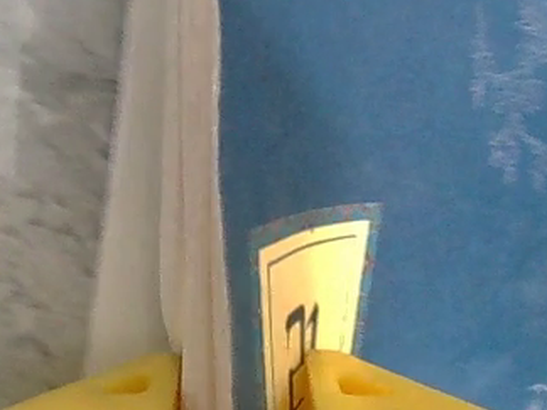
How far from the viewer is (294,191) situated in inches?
3.61

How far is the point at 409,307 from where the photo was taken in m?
0.12

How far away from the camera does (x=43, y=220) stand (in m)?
0.09

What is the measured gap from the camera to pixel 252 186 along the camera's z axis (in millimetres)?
85

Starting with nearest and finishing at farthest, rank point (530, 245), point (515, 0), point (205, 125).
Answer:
point (205, 125) < point (515, 0) < point (530, 245)

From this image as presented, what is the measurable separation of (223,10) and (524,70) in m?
0.07

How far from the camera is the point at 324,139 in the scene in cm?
9.6

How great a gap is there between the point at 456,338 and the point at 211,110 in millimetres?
78

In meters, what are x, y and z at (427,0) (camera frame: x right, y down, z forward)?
(0.024, -0.032, 0.103)

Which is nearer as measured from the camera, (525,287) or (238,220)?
(238,220)

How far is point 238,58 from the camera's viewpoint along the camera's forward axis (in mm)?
83

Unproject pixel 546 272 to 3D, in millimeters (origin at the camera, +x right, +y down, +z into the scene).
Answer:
(58, 14, 147)

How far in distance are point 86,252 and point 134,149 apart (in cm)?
1.6

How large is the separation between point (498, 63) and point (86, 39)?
0.243 feet

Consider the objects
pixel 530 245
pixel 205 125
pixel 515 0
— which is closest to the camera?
pixel 205 125

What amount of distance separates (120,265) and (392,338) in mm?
53

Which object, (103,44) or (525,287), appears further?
(525,287)

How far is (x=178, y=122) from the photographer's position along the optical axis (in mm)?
79

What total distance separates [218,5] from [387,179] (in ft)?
0.14

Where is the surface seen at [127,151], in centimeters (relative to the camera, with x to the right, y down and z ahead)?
(-2.0, -0.7, 8.8)

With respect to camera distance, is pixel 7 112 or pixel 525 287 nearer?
pixel 7 112

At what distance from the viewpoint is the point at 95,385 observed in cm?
8.0

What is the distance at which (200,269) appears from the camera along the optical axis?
78 mm
